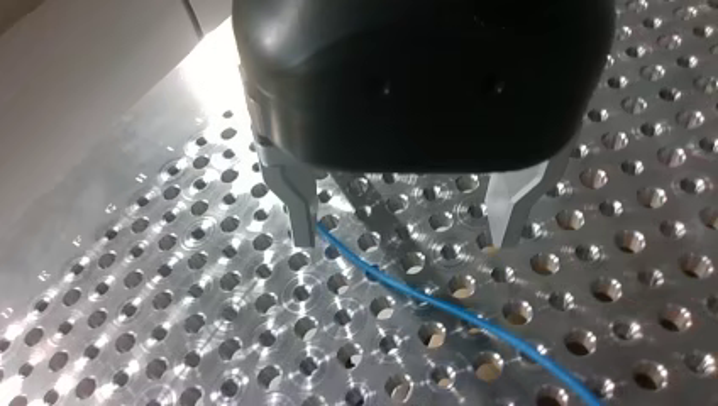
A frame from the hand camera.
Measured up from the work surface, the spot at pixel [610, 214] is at 0.0 cm.
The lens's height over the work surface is 16.2 cm.
